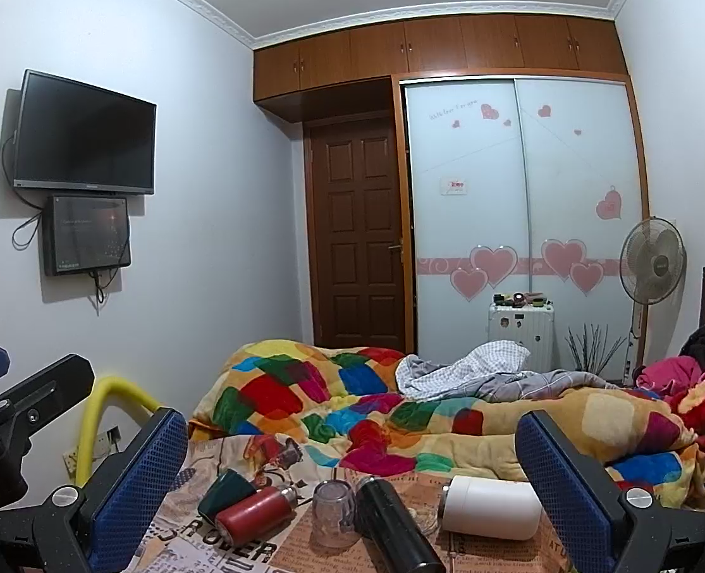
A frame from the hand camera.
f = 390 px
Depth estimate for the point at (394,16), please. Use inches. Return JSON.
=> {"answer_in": 84.7}
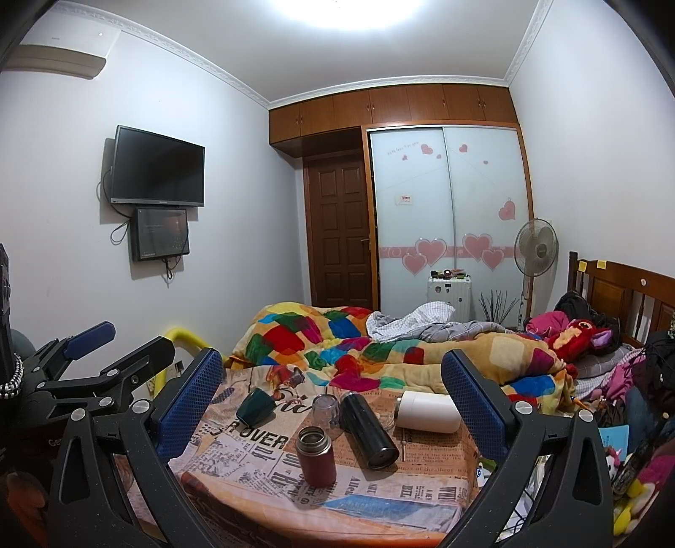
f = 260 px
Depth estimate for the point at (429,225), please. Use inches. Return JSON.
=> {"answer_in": 86.0}
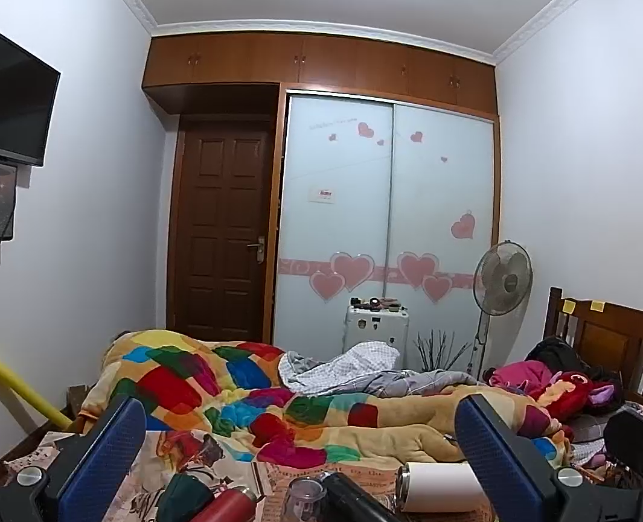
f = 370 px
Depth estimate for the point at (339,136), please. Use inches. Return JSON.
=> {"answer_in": 94.0}
